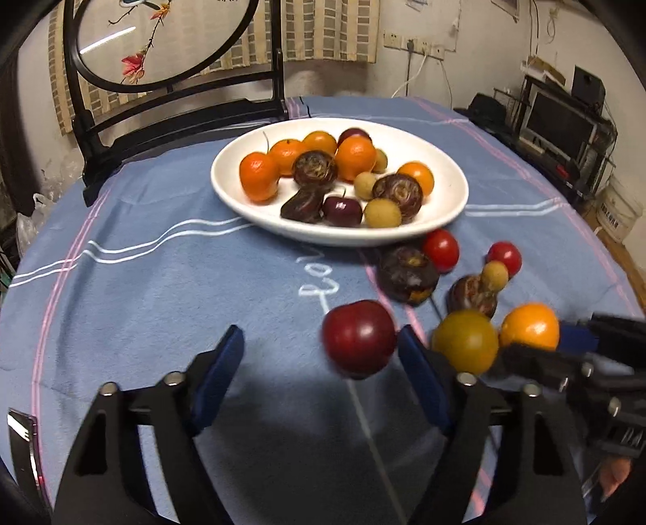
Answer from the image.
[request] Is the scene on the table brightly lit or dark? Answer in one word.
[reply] Bright
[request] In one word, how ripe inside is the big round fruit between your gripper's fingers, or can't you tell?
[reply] Unknown
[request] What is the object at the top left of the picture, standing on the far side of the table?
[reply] It is a round decorative screen in a black frame, with a branch of red flowers on it.
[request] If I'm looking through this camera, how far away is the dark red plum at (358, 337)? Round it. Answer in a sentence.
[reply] The dark red plum at (358, 337) sits about 4 inches away.
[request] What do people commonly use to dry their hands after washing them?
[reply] A towel
